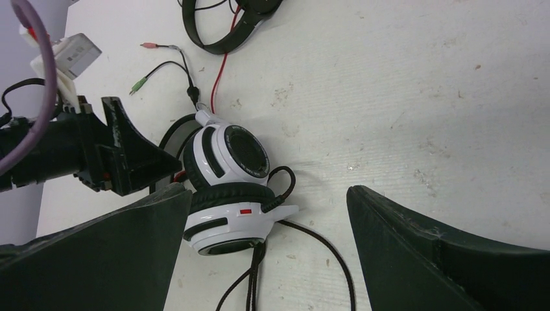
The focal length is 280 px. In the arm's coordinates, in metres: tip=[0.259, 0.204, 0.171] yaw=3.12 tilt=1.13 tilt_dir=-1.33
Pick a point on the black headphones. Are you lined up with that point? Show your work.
Black headphones: at (224, 45)
Where the gripper would land if lowered straight down: (348, 199)
Error right in the image ≈ -0.157 m
Error up in the image ≈ 0.214 m
Image right, in the arm's axes = (cos(yaw), sin(yaw)) = (cos(3.12), sin(3.12)) = (-1.000, 0.022)
Image up, in the arm's axes = (-sin(yaw), cos(yaw)) = (-0.022, -1.000)
Move = error right × image right + error up × image up = -0.157 × (-1.000, 0.022) + 0.214 × (-0.022, -1.000) = (0.152, -0.217) m
Goal = tip + move = (0.259, 0.204) + (0.152, -0.217) = (0.411, -0.013) m
Length of the move = √(0.152² + (-0.217)²) = 0.265 m
Lined up (within 0.02 m)? 0.265 ≥ 0.02, so no
